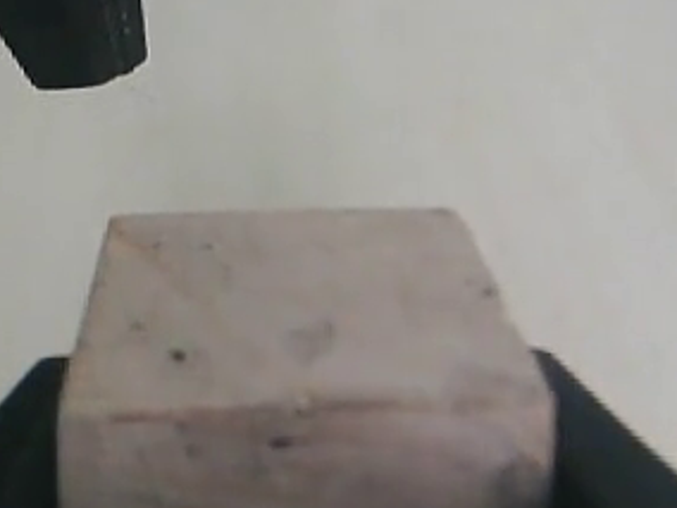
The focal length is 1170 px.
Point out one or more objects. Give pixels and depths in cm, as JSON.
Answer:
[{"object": "small cube", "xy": [306, 485], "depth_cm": 9.0}]

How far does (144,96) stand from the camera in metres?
0.549

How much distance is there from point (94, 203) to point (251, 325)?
0.402 meters

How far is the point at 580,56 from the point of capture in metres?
0.569

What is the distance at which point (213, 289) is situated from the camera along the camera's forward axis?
10.4 cm

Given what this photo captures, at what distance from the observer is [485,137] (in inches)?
20.47

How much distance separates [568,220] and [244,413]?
0.402 m

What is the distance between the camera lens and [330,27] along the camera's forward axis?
593 mm

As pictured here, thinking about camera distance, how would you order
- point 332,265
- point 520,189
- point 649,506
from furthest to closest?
point 520,189, point 332,265, point 649,506

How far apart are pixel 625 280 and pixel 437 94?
141mm

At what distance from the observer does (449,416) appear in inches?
3.51

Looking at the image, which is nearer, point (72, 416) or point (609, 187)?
point (72, 416)

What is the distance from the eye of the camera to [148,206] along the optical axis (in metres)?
0.486

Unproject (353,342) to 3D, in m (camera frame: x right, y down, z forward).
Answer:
(0.001, 0.007, 0.096)

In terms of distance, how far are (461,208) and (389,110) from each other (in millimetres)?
75

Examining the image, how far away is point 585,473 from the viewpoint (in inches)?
3.56

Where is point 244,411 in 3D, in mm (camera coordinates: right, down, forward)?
(-7, 11, 88)
